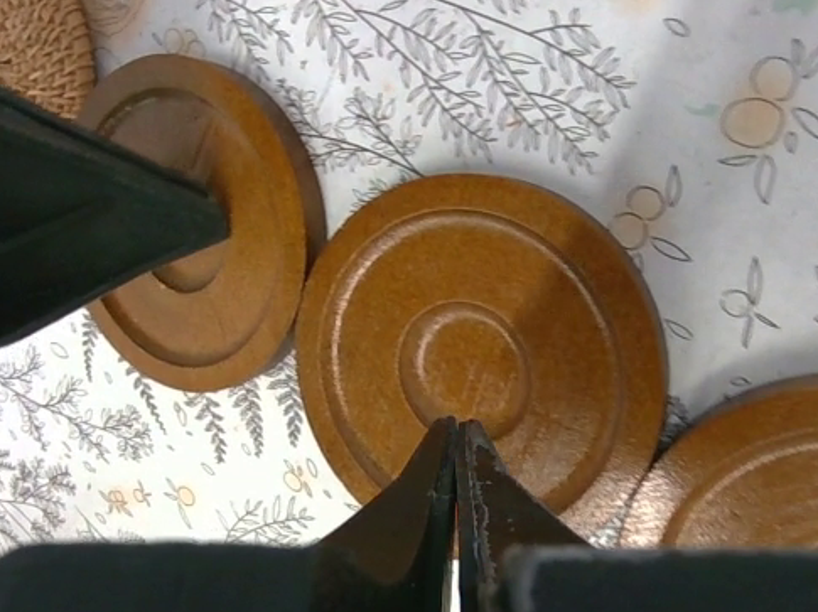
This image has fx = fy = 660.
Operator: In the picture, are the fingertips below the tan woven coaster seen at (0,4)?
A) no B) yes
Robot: B
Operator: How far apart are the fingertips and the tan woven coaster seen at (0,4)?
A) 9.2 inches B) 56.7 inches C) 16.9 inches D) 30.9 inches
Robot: A
